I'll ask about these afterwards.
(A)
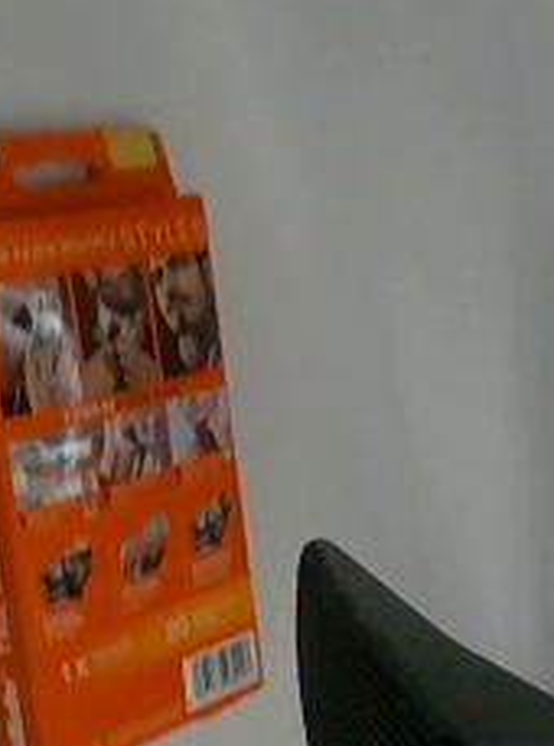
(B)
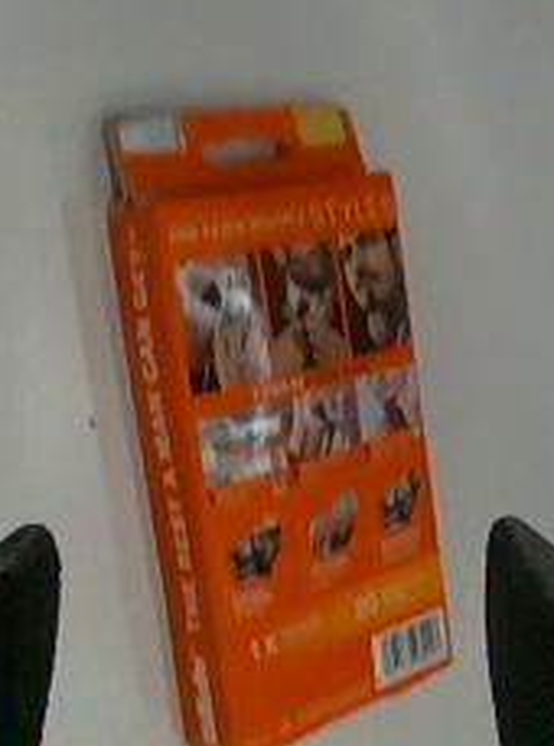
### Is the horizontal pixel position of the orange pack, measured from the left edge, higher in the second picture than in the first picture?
yes

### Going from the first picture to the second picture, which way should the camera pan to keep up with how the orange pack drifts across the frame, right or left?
right

